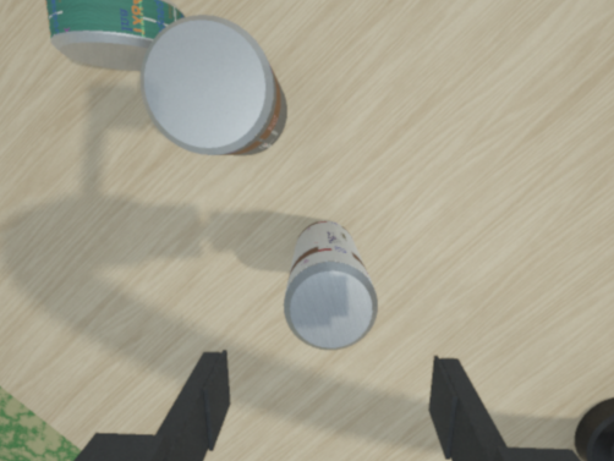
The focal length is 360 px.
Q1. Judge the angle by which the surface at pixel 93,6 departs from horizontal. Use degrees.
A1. 6

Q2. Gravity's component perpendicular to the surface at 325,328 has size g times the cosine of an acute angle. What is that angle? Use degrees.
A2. 0

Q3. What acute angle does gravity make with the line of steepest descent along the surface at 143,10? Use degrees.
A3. 46

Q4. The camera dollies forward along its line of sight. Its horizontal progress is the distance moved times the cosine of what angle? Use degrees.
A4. 78

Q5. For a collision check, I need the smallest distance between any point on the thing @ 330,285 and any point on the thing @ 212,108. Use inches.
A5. 2.9

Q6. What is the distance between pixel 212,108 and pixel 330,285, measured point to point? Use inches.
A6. 4.6

